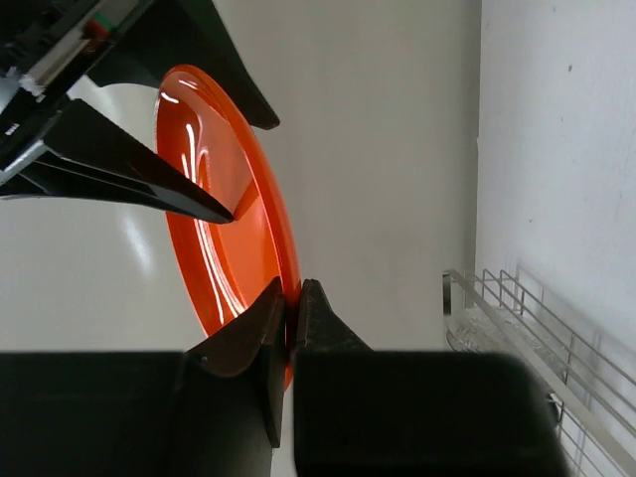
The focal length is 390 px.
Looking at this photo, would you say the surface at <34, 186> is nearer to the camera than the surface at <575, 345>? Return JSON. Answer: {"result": true}
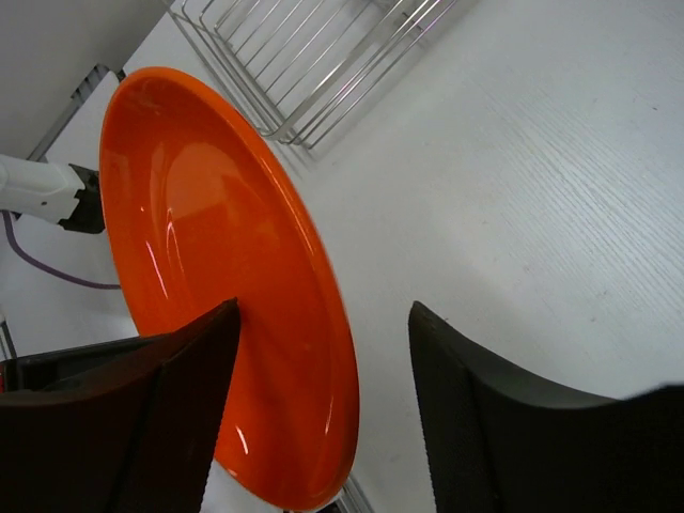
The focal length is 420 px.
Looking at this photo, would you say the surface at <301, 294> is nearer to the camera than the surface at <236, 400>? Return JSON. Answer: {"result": true}
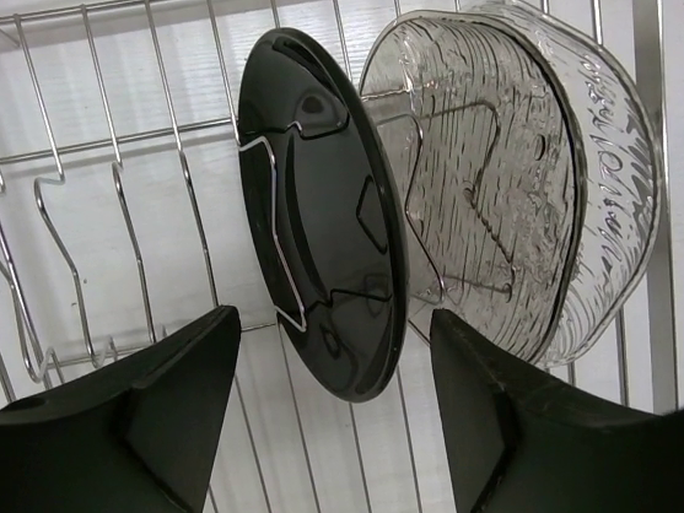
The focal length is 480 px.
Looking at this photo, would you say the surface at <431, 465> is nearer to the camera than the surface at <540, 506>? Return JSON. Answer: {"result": false}
